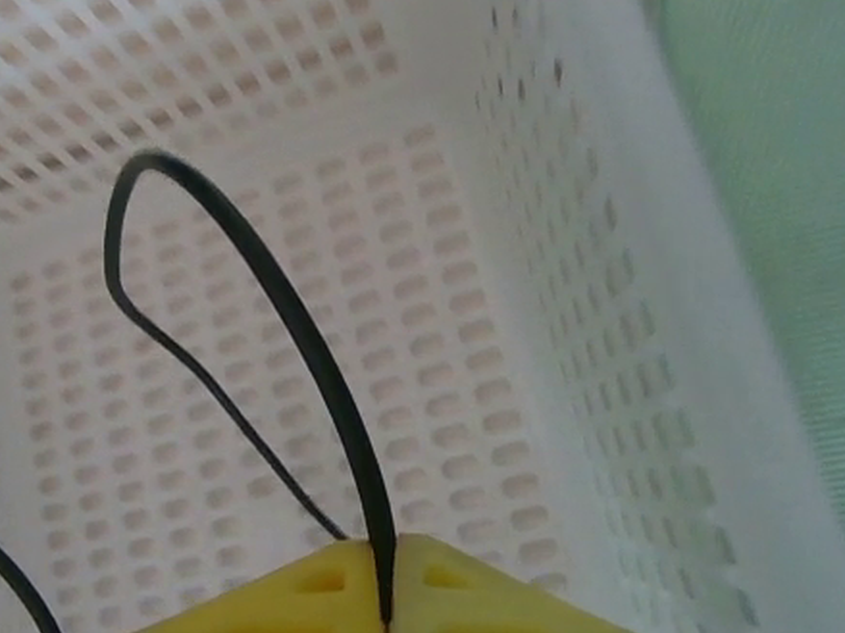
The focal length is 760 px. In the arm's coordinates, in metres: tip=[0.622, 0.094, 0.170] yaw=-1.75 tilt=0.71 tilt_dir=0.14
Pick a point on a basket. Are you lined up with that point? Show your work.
Basket: at (393, 41)
Going straight down, the gripper lands at: (503, 515)
Gap right in the image ≈ -0.026 m
Gap up in the image ≈ 0.139 m
Image right, in the arm's axes = (cos(yaw), sin(yaw)) = (cos(-1.75), sin(-1.75)) = (-0.178, -0.984)
Image up, in the arm's axes = (-sin(yaw), cos(yaw)) = (0.984, -0.178)
Move = gap right · image right + gap up · image up = -0.026 · (-0.178, -0.984) + 0.139 · (0.984, -0.178) = (0.141, 0.001) m
Target = tip + move = (0.622, 0.094) + (0.141, 0.001) = (0.763, 0.095) m
Length of the move = √(0.141² + 0.001²) = 0.141 m
Lined up (within 0.02 m)? 0.141 ≥ 0.02, so no
